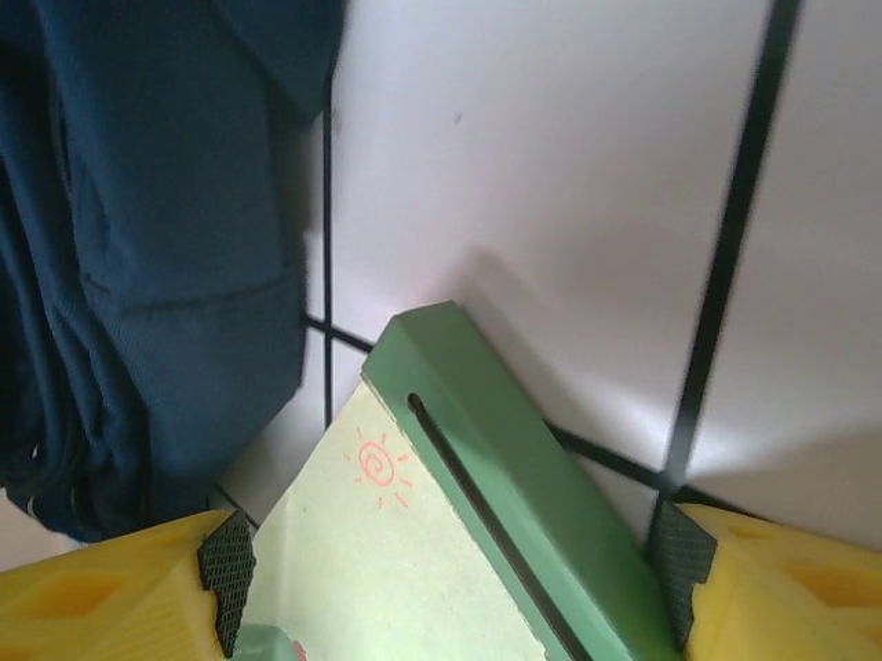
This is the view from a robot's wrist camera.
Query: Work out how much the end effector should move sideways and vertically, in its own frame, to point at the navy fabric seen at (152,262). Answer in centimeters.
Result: left by 7.1 centimeters and up by 3.0 centimeters
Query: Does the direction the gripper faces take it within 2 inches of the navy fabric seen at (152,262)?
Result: no
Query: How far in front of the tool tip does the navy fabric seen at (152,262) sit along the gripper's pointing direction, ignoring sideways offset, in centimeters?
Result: around 5.6 centimeters
